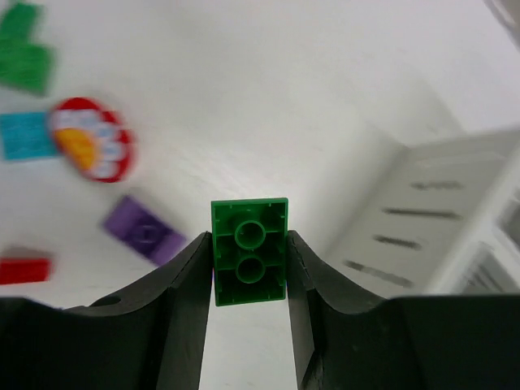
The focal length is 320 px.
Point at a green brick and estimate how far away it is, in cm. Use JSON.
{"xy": [26, 62], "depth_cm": 21.7}
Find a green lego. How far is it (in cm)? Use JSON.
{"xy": [249, 227], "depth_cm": 14.0}
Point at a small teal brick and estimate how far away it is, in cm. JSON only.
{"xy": [26, 137], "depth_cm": 21.7}
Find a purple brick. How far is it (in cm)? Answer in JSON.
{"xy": [131, 223], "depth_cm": 24.0}
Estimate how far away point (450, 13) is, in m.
0.374
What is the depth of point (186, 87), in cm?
27.2
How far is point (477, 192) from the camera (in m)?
0.229
